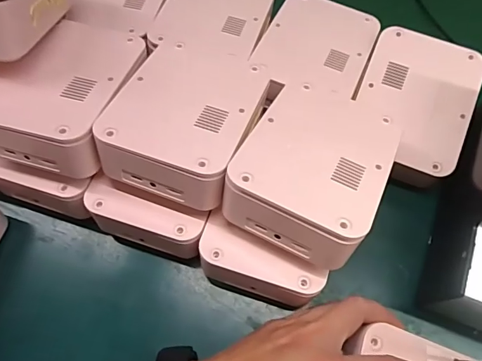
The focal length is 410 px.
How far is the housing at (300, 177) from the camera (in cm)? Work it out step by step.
Opposite edges: (349, 99), (276, 245)
True span ~ 12.1 cm
Span in the image = sqrt((349 - 276)**2 + (245 - 99)**2) = 163 px
Depth = focal length * true span / span in the image = 410 * 12.1 / 163 = 30.4 cm
